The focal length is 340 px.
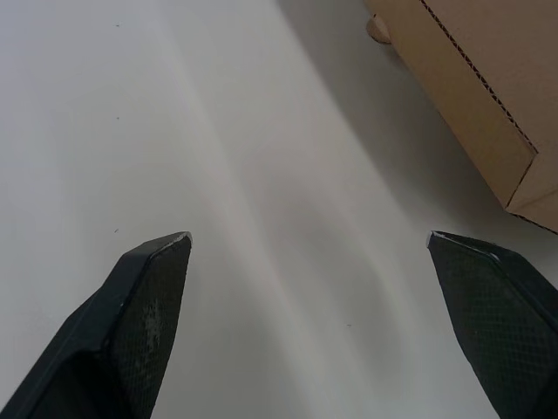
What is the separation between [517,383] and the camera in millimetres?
64

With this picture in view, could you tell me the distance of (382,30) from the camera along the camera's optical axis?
0.132 meters

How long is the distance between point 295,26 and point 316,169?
0.084m

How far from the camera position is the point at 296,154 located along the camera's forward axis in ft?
0.497

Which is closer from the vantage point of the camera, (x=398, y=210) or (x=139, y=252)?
(x=139, y=252)

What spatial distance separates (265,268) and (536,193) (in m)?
0.089

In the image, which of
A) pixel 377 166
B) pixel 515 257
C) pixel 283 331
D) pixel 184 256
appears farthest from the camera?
pixel 377 166

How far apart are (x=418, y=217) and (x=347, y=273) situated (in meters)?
0.038

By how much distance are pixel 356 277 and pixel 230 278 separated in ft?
0.157

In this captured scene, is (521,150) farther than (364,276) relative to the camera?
No

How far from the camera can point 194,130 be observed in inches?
6.15

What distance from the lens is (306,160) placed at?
15.1 cm

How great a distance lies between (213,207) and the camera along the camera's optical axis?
0.142 meters

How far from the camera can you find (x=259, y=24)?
0.181 meters

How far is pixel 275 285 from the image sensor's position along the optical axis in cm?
13.0

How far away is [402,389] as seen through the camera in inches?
4.63

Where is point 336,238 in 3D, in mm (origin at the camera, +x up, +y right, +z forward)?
(-12, 22, 137)

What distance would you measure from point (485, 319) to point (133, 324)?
0.071m

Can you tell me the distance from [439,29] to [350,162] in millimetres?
64

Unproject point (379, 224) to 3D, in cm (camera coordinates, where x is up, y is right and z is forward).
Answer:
(-0.7, 4.0, 13.9)

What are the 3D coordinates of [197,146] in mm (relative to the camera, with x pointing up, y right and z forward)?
(27, -37, 153)

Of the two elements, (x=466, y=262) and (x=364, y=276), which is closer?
(x=466, y=262)

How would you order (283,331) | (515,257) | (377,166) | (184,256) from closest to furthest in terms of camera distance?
(515,257) → (184,256) → (283,331) → (377,166)
